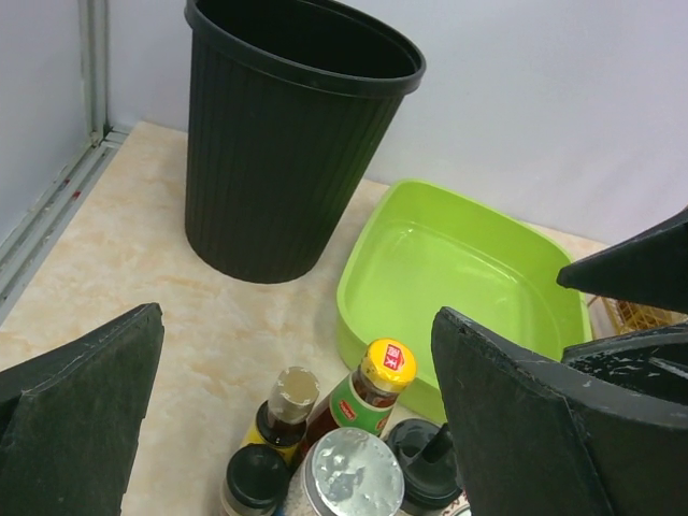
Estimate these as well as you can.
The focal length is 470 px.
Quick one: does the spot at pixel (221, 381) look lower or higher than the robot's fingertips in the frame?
lower
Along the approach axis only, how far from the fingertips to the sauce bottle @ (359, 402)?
3.8 cm
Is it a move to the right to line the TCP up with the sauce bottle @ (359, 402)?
yes
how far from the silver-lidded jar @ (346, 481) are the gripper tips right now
15.6 cm
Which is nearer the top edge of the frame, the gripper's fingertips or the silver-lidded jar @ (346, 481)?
the gripper's fingertips
